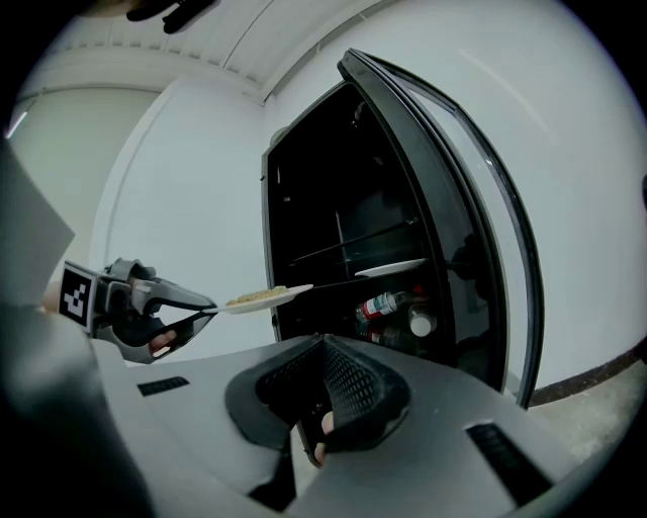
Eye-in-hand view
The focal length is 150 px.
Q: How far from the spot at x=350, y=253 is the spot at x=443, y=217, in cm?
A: around 45.0 cm
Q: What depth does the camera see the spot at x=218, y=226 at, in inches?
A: around 29.0 in
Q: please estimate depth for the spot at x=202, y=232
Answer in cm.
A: around 66.7 cm
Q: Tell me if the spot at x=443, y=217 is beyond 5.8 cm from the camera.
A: yes
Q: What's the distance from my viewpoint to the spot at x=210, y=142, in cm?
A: around 74.0 cm
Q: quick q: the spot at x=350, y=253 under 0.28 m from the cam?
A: no
